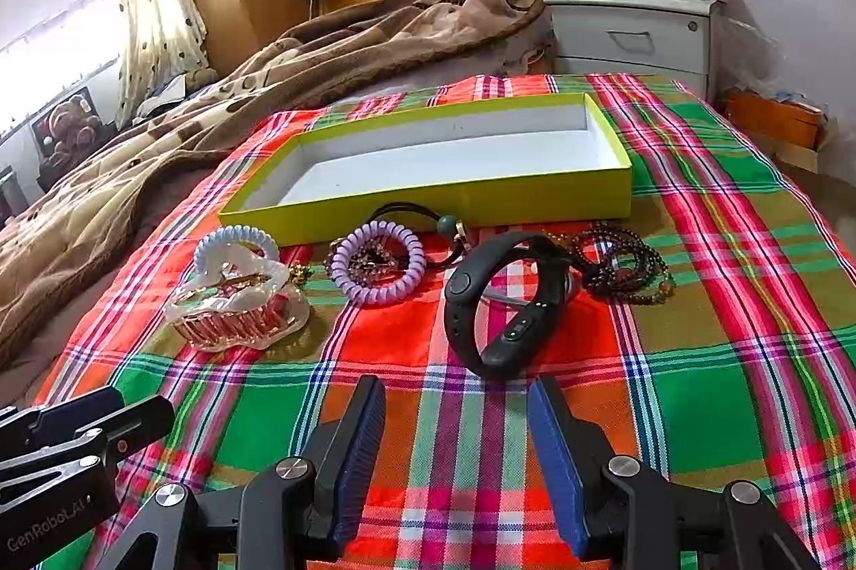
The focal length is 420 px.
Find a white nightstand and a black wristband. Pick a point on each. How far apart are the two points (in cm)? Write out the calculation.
White nightstand: pixel (621, 32), depth ≈ 78.9 cm
Black wristband: pixel (515, 346), depth ≈ 17.0 cm
Offset across the image ≈ 70.4 cm
Depth offset = 78.9 - 17.0 = 61.9 cm
Distance = sqrt(offset across the image^2 + depth offset^2) = sqrt(70.4^2 + 61.9^2) = 93.7 cm
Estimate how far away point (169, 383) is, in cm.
19.8
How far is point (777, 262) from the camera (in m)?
0.189
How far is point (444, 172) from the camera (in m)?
0.317
